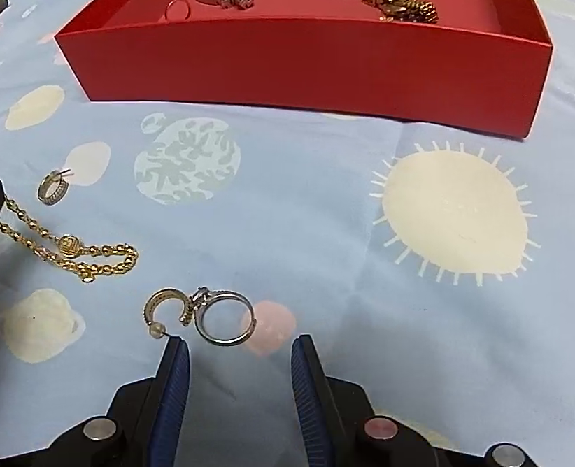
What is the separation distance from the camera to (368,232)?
0.513 feet

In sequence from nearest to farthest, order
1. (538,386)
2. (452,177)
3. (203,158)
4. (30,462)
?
(30,462)
(538,386)
(452,177)
(203,158)

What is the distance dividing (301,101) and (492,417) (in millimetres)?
152

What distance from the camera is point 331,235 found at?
0.516ft

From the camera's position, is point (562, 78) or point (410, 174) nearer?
point (410, 174)

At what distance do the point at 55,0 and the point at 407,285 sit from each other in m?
0.438

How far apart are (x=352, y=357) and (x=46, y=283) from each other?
126mm

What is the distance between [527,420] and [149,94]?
225mm

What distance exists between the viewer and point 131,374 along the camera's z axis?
0.442ft

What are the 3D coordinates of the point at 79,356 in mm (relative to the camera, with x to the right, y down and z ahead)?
(-75, 46, 140)

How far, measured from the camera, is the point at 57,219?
17.9 cm

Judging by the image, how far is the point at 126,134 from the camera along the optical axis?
0.205 m

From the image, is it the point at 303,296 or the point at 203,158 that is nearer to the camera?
the point at 303,296

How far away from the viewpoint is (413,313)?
0.448ft

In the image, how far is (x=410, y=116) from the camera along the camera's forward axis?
0.182 meters

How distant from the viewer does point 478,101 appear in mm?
163

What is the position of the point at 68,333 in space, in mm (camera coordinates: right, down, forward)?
(-83, 39, 145)

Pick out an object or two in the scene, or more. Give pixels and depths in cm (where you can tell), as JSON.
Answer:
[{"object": "red box", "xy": [308, 73], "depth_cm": 17.8}, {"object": "silver ring", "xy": [226, 316]}, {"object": "gold chain bracelet", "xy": [68, 246]}, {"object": "gold hoop earring", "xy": [54, 187]}]
